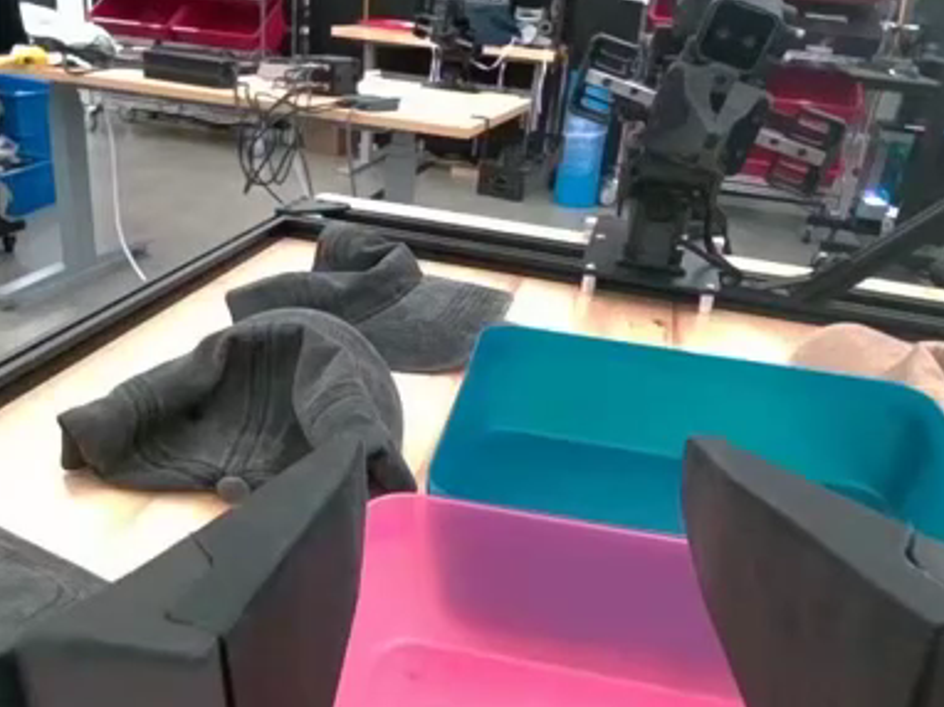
Question: how far forward along the gripper's axis is the dark grey hat at [221, 416] relative to the finger tips
A. 59.7 cm
B. 119.1 cm
C. 29.9 cm
D. 15.0 cm
Answer: C

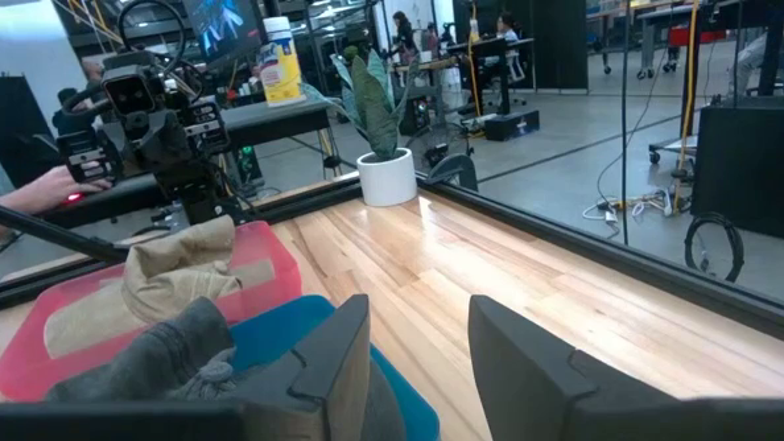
Question: how far forward along the gripper's axis is the tan hat at [164, 285] relative to the finger tips
A. 11.9 cm
B. 25.3 cm
C. 5.6 cm
Answer: B

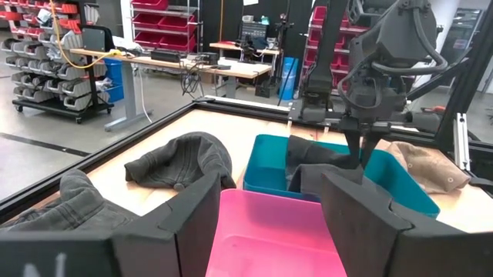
Question: how far forward along the gripper's axis is the grey hat at [175, 165] relative to the finger tips
A. 3.5 cm
B. 14.7 cm
C. 7.2 cm
D. 29.9 cm
Answer: D

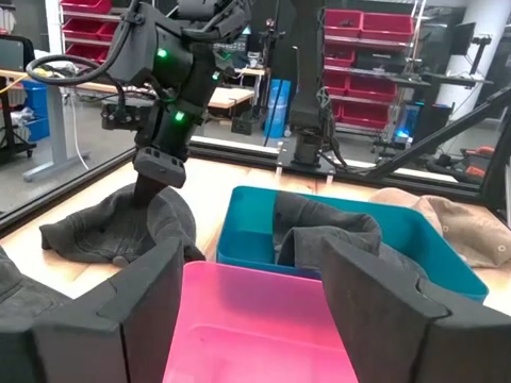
Question: how far forward along the gripper's axis is the grey hat at [106, 234] relative to the finger tips
A. 13.4 cm
B. 6.1 cm
C. 29.2 cm
D. 63.8 cm
Answer: C

